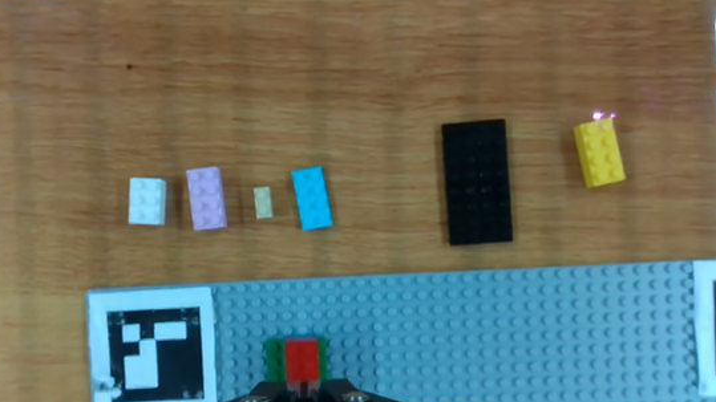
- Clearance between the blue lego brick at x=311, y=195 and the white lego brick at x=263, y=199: 12 mm
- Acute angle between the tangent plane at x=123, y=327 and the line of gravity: 89°
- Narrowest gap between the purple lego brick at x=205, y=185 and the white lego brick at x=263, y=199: 16 mm
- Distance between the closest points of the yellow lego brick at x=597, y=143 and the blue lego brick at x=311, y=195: 130 mm
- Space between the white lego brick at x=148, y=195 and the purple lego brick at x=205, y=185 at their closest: 13 mm
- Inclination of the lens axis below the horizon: 87°
